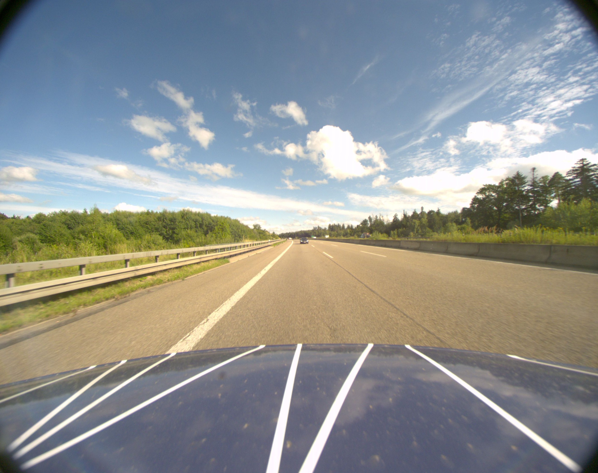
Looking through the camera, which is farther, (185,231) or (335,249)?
(185,231)

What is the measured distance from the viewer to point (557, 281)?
651cm

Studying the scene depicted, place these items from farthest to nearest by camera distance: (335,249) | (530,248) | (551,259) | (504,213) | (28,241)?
(504,213), (28,241), (335,249), (530,248), (551,259)

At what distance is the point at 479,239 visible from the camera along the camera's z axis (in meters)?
13.4

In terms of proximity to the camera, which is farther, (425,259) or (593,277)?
(425,259)

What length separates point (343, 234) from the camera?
58.6m

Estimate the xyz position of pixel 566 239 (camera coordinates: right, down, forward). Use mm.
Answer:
(11968, 22, 9433)

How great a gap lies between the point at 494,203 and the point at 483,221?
748 centimetres

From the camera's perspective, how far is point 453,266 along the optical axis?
390 inches

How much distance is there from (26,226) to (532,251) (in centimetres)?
10403

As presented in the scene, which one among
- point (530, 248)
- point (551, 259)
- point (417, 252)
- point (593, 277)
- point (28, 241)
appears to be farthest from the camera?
point (28, 241)

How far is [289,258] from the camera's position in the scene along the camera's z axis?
16115 mm

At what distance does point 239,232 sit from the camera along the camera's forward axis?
74096mm

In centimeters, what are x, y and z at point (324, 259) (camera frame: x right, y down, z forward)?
(168, 145, 1475)

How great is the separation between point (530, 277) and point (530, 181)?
90331mm

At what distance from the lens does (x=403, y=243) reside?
21981 millimetres

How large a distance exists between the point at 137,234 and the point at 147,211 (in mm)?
16822

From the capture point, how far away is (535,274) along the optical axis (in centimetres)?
749

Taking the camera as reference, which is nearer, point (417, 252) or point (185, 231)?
point (417, 252)

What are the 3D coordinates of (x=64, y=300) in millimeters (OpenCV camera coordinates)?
(-5744, 1489, 5120)

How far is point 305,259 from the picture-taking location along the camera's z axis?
639 inches

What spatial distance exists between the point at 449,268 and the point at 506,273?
179cm

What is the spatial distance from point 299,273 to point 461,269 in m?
7.03
